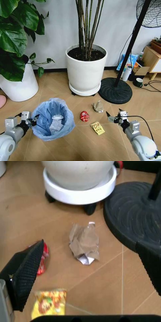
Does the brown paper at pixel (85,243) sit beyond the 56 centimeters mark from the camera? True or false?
False
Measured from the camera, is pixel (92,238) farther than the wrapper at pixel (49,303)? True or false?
True
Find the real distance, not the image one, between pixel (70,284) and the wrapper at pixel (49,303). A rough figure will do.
Around 8 centimeters.
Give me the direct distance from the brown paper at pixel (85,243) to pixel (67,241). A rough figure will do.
Roughly 11 centimeters in a straight line.
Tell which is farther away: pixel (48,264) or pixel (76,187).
The farther one is pixel (76,187).
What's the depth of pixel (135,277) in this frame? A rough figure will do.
39 centimeters.
